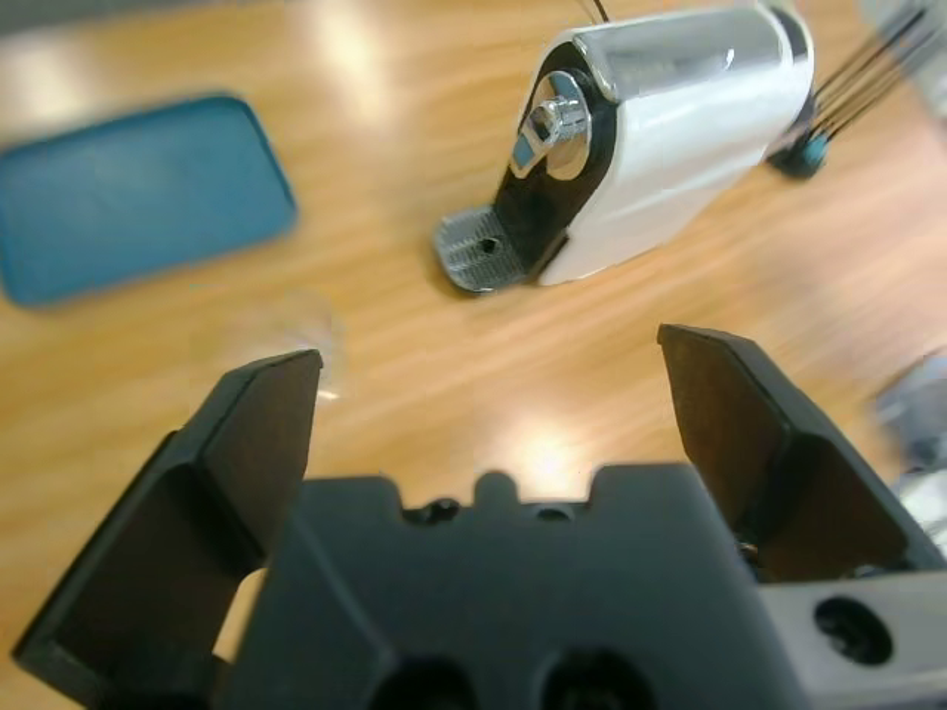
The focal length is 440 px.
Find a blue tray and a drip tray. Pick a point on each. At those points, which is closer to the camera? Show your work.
Blue tray: at (110, 203), depth ≈ 37.4 cm
Drip tray: at (478, 258), depth ≈ 42.5 cm
Comparison: 37.4 < 42.5
Answer: blue tray
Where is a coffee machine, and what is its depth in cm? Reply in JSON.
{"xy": [648, 111], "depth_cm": 26.7}
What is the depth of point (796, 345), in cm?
53.5
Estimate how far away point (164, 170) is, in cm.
39.3
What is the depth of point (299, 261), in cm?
40.6
